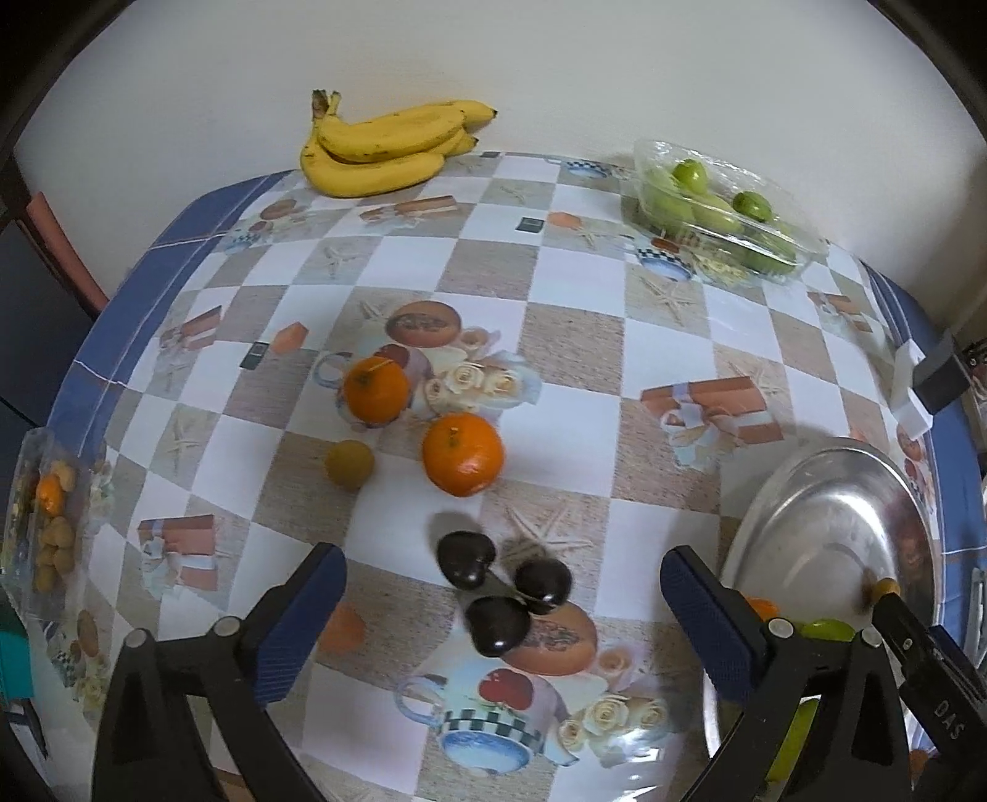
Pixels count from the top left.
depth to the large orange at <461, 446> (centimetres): 17.1
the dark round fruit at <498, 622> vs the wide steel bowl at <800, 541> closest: dark round fruit
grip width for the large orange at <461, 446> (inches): 1.5
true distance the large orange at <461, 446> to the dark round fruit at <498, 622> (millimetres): 80
